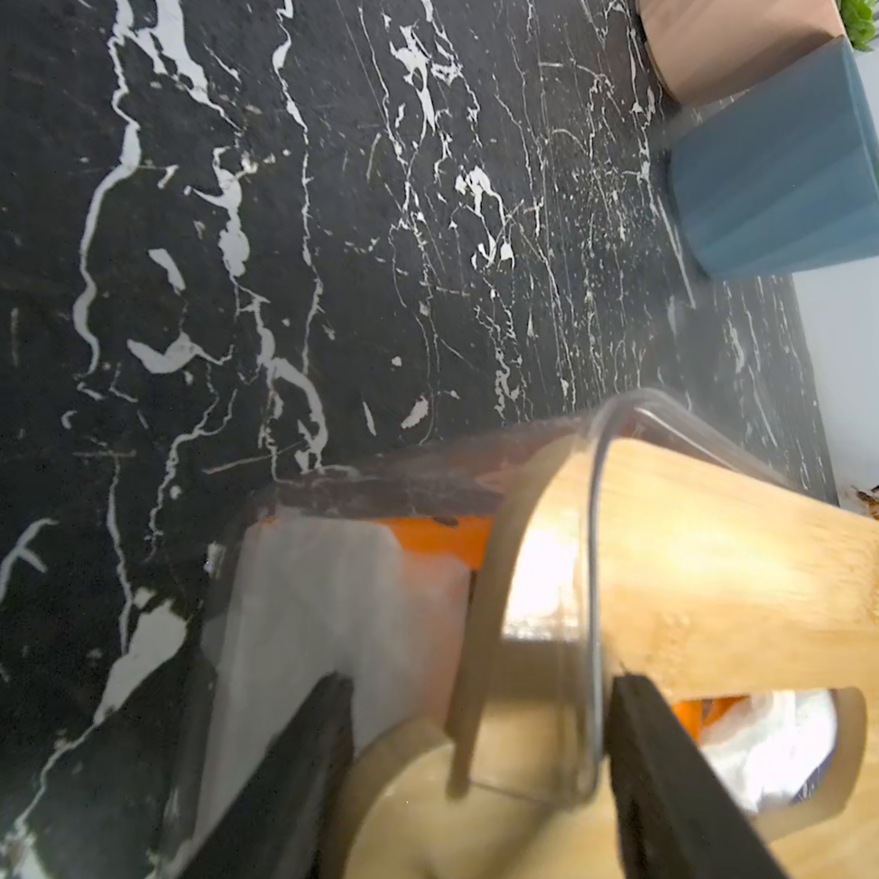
1. How far must the end effector move forward until its tips are level with the blue pot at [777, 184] (centimetres)?
about 32.4 cm
2. In which direction and by how much should the end effector translate sideways to align with the blue pot (centimetres)?
18.0 cm to the right
3. In the camera on the hand, the blue pot is how much up or down from the gripper center line (centimetres)?
1.2 cm up
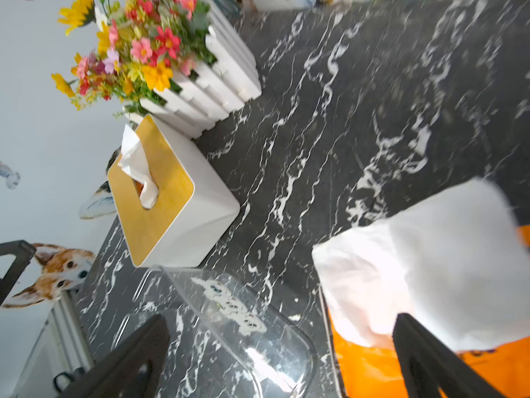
4. How far must the end effector move forward until its tips are level with the tissue paper at [134, 165] (centimetres)?
about 22.3 cm
5. In which direction and by how much should the end effector translate sideways to align with the white tissue box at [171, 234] (centimetres)?
14.0 cm to the left
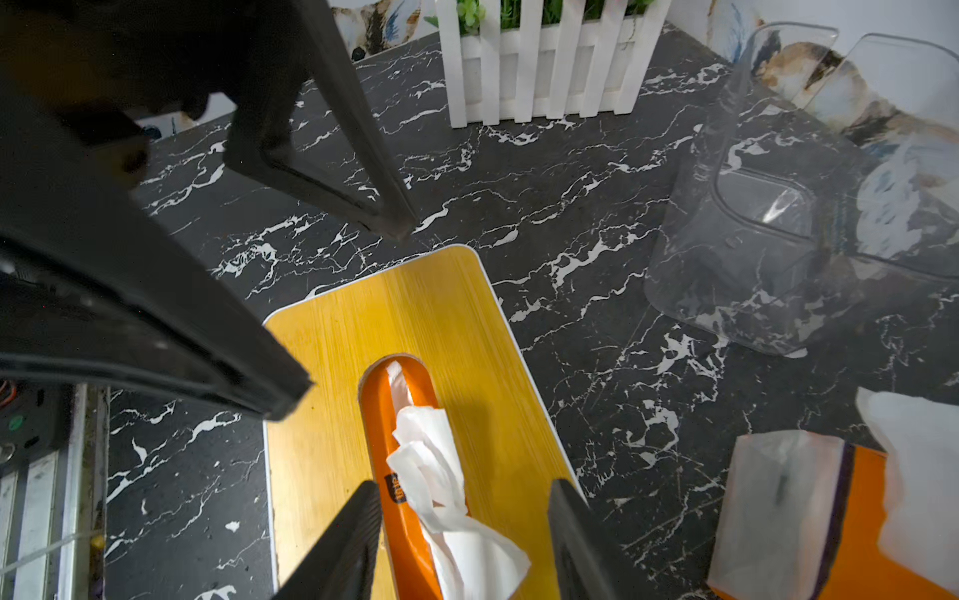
6. How far must the end effector move forward until its tips are level with the tissue box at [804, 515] (centimetres)?
about 3.6 cm
7. In which direction and by how much should the end effector translate sideways to align with the tissue box (centimetres)?
15.5 cm to the right
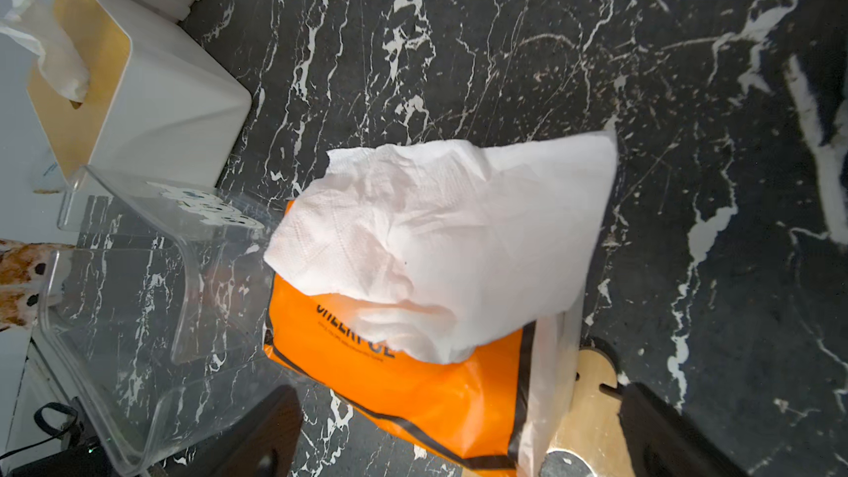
8. How far must the end effector move forward until its tips are level with the orange pack (centimetres)?
about 1.8 cm
9. In which direction and by how much should the end effector translate sideways to align with the tissue paper at [421, 200] (centimetres)?
1.8 cm to the left
